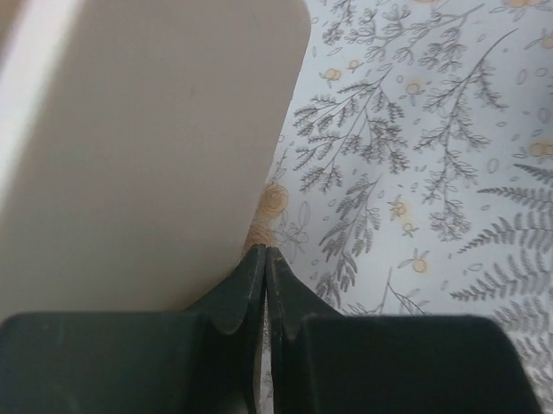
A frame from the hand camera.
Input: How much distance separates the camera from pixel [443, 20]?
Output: Around 27.5 centimeters
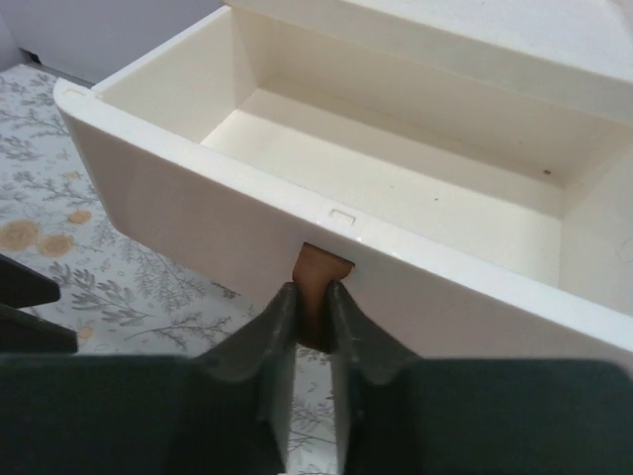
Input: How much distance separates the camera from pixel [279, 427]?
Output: Around 7.9 centimeters
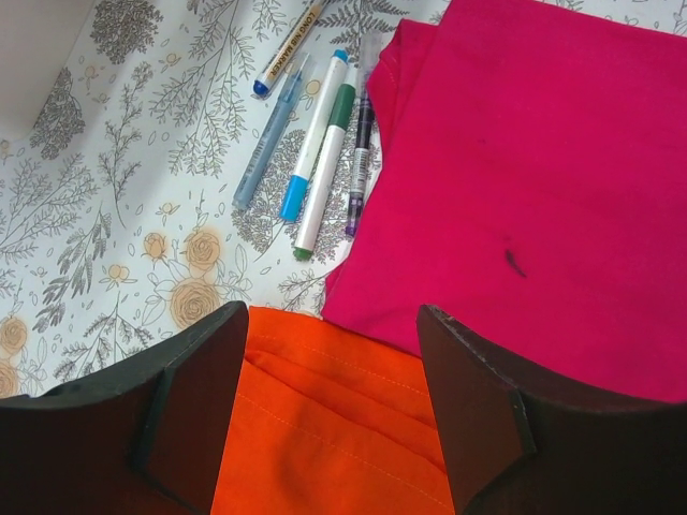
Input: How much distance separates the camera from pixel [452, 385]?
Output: Around 10.8 centimeters
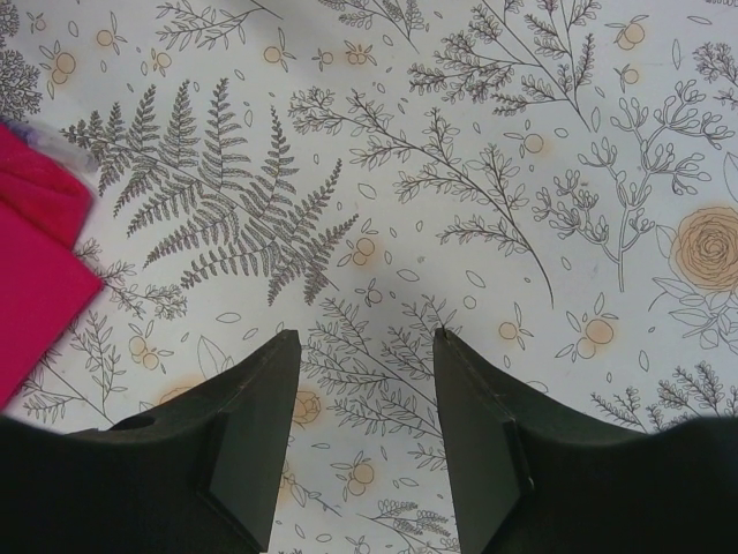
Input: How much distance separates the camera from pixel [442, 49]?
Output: Around 21.8 centimeters
